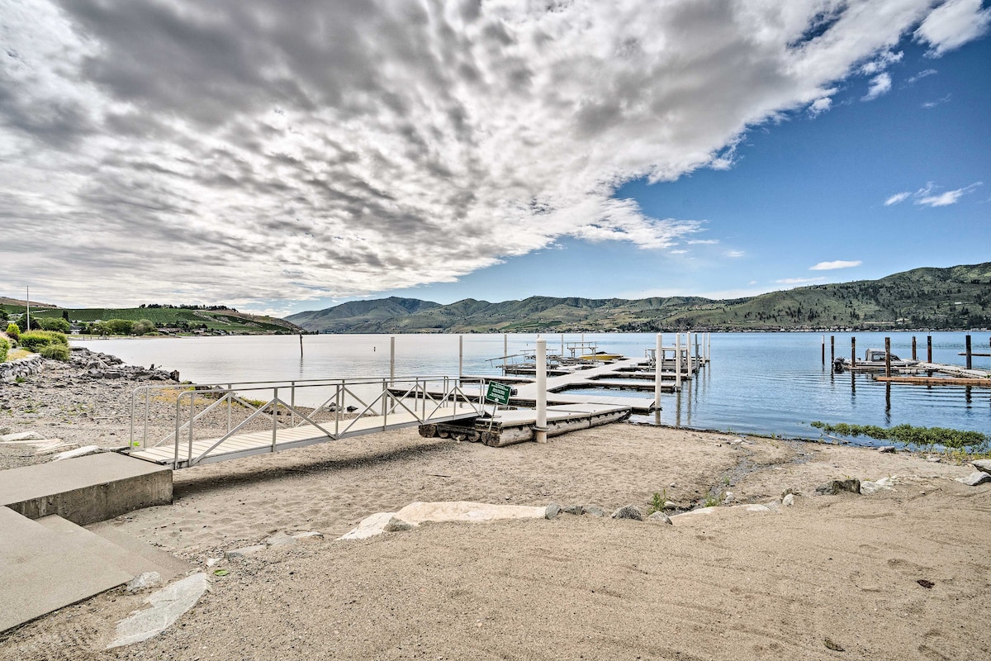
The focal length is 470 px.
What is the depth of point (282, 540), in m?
5.29
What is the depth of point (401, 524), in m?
5.33
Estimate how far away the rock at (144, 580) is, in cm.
373.4
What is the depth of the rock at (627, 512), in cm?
575.8
